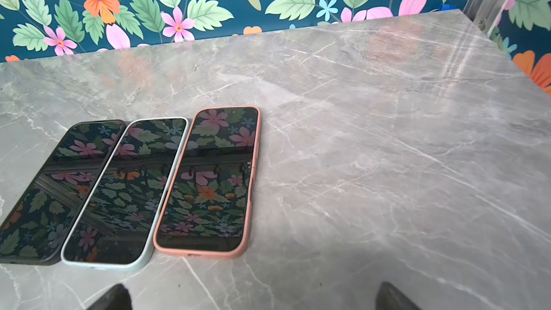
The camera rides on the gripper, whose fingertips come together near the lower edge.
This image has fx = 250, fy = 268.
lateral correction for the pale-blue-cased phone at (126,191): left
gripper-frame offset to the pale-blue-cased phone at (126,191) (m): 0.11 to the left, then 0.04 down, then 0.12 forward
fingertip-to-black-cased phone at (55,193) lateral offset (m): 0.18 to the left
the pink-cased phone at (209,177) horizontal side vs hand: left
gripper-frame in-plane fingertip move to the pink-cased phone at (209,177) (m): 0.03 to the left, then 0.03 down
